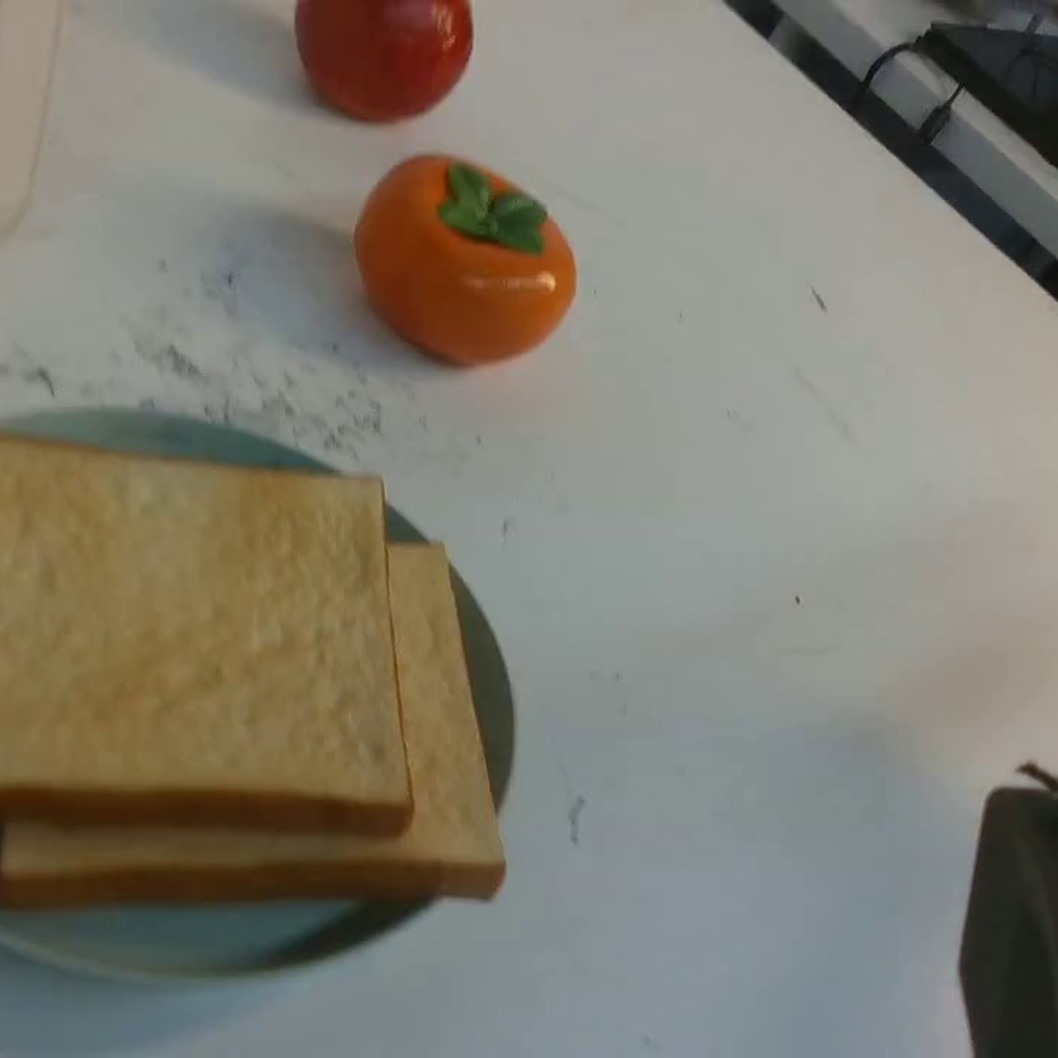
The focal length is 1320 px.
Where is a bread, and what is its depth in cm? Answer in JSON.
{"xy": [143, 678], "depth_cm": 30.2}
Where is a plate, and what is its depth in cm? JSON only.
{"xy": [202, 942], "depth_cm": 30.2}
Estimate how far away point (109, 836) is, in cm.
28.8
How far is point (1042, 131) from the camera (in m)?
1.020
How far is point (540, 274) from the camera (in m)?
0.497
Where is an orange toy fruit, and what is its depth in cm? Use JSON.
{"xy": [463, 252], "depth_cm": 48.4}
